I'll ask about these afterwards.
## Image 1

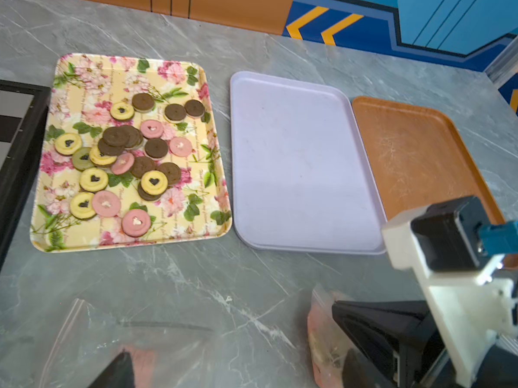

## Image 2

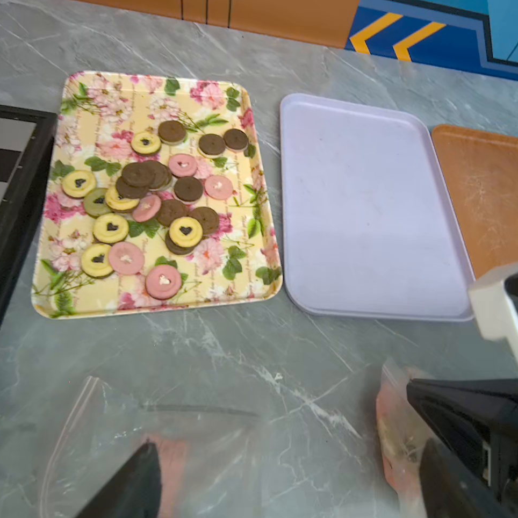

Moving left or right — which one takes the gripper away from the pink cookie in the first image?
Right.
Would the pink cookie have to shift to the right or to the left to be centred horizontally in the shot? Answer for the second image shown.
Right.
